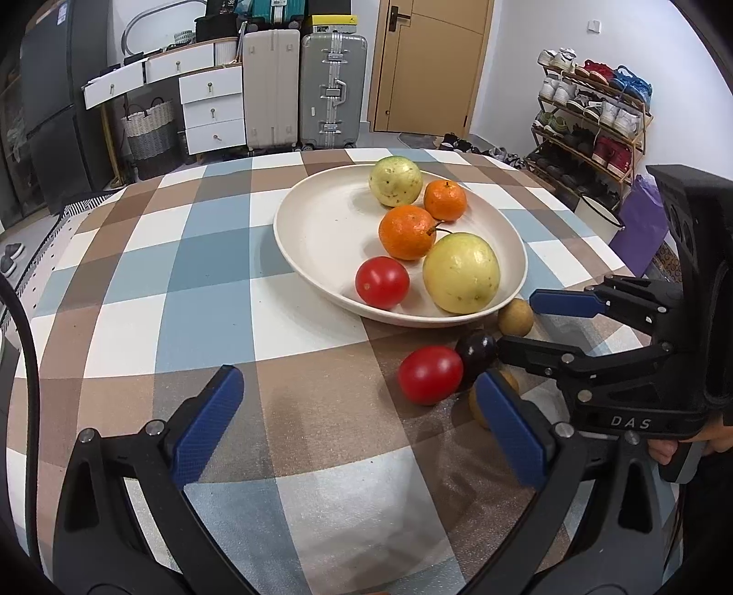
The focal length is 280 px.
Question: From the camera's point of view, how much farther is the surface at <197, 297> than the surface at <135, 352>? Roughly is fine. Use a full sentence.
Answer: Behind the surface at <135, 352>, at a greater camera distance, sits the surface at <197, 297>, by 4 centimetres.

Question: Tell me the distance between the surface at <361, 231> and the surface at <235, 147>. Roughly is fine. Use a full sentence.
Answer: The surface at <361, 231> and the surface at <235, 147> are 151 centimetres apart.

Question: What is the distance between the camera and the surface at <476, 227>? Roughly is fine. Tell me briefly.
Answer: The depth at the surface at <476, 227> is 25 centimetres.

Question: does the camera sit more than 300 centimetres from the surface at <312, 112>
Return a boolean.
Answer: False

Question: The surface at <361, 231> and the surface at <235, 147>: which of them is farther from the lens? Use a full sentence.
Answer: Ranking the surface at <361, 231> and the surface at <235, 147> by depth, the farther comes out as the surface at <235, 147>.

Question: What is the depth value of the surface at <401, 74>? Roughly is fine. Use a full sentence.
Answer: The surface at <401, 74> lies at roughly 161 centimetres from the camera.

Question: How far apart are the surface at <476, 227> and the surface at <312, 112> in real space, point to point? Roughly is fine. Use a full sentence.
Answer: In the real scene, the surface at <476, 227> and the surface at <312, 112> are separated by 141 centimetres, point to point.

